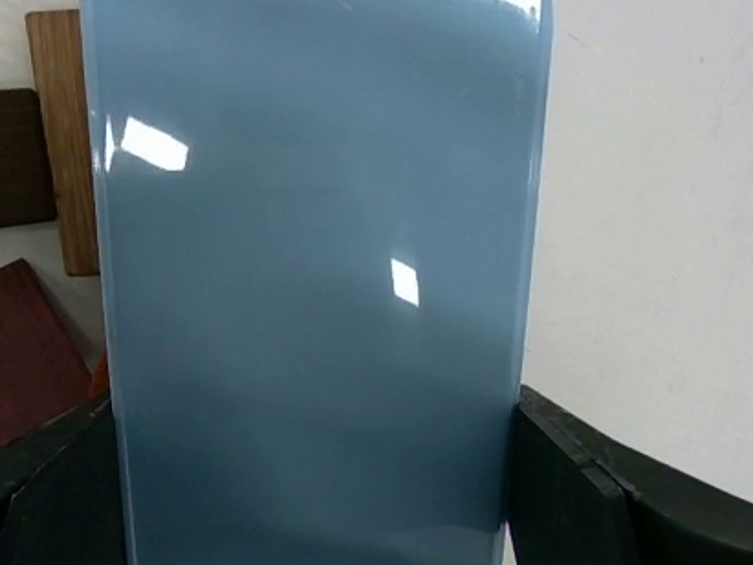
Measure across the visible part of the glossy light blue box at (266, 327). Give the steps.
Real size ≈ 6.7 cm
Edges: (107, 327), (524, 327)
Size in the image = 524 - 107 = 417 px
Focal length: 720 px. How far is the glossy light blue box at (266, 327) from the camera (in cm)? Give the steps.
Depth = focal length * real size / size in the image = 720 * 6.7 / 417 = 11.6 cm
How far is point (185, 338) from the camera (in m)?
0.112
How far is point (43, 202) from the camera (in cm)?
16.6
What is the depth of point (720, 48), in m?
0.277
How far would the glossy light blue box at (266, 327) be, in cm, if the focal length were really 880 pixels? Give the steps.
Depth = focal length * real size / size in the image = 880 * 6.7 / 417 = 14.1 cm
